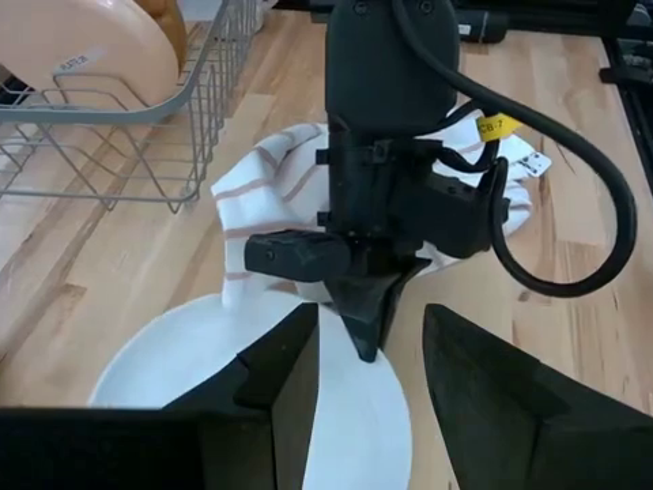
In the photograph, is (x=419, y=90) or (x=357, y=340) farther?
(x=357, y=340)

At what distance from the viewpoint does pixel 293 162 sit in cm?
35.7

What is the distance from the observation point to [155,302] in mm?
365

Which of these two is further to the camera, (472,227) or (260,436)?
(472,227)

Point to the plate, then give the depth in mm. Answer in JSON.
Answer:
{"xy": [185, 374], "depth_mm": 323}

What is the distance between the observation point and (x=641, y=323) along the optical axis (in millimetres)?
353

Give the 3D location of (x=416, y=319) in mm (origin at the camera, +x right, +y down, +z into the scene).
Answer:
(73, 60, 355)

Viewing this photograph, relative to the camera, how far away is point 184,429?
35 mm

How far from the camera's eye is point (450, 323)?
3.60 inches

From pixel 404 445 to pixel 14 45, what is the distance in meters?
0.496

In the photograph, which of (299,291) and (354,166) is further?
(299,291)

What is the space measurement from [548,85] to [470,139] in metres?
0.210

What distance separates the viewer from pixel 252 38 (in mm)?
626

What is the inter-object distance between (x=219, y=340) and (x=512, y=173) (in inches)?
12.34

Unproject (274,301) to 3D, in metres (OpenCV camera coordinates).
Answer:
(-0.042, 0.045, 0.349)

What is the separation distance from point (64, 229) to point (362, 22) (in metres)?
0.358

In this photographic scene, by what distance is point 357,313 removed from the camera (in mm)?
301

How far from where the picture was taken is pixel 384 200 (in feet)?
0.874
